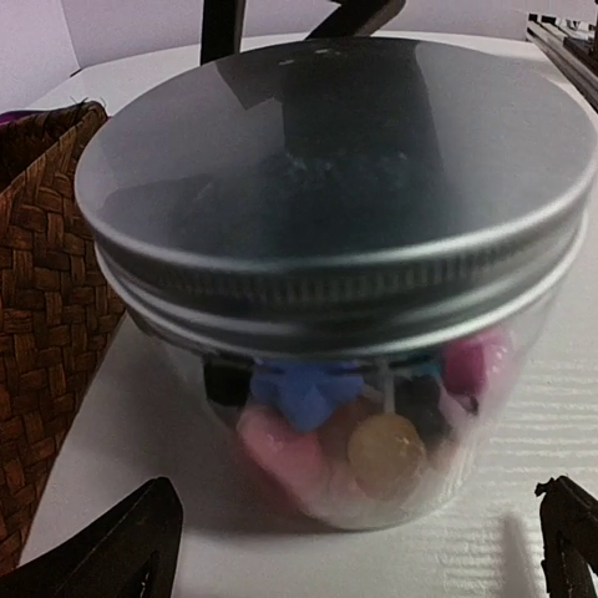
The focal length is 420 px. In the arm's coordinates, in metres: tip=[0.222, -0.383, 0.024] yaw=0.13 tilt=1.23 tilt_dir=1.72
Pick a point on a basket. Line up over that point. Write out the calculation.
Basket: at (47, 312)
Where the gripper would land: (356, 510)
Error right in the image ≈ -0.102 m
Error up in the image ≈ 0.048 m
Image right, in the arm's axes = (cos(yaw), sin(yaw)) = (cos(0.13), sin(0.13)) = (0.992, 0.130)
Image up, in the arm's axes = (-sin(yaw), cos(yaw)) = (-0.130, 0.992)
Move = error right * image right + error up * image up = -0.102 * (0.992, 0.130) + 0.048 * (-0.130, 0.992) = (-0.107, 0.034) m
Target = tip + move = (0.222, -0.383) + (-0.107, 0.034) = (0.115, -0.349) m
Length of the move = sqrt((-0.107)^2 + 0.034^2) = 0.112 m
Lined up already (within 0.02 m)? 0.112 >= 0.02, so no
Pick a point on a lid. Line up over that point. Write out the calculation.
Lid: at (354, 196)
Where the gripper would land: (356, 510)
Error right in the image ≈ 0.004 m
Error up in the image ≈ 0.009 m
Image right, in the arm's axes = (cos(yaw), sin(yaw)) = (cos(0.13), sin(0.13)) = (0.992, 0.130)
Image up, in the arm's axes = (-sin(yaw), cos(yaw)) = (-0.130, 0.992)
Move = error right * image right + error up * image up = 0.004 * (0.992, 0.130) + 0.009 * (-0.130, 0.992) = (0.003, 0.009) m
Target = tip + move = (0.222, -0.383) + (0.003, 0.009) = (0.225, -0.374) m
Length of the move = sqrt(0.003^2 + 0.009^2) = 0.009 m
Lined up already (within 0.02 m)? 0.009 < 0.02, so yes
